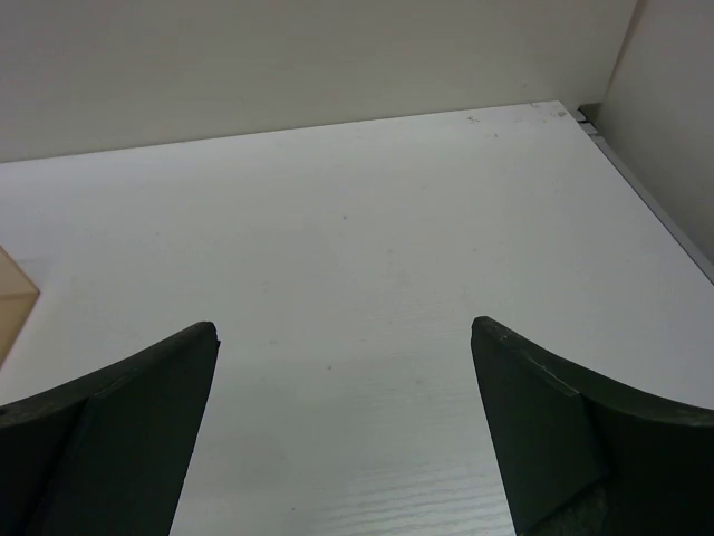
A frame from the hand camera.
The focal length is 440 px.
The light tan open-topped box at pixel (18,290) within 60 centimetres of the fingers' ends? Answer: Yes
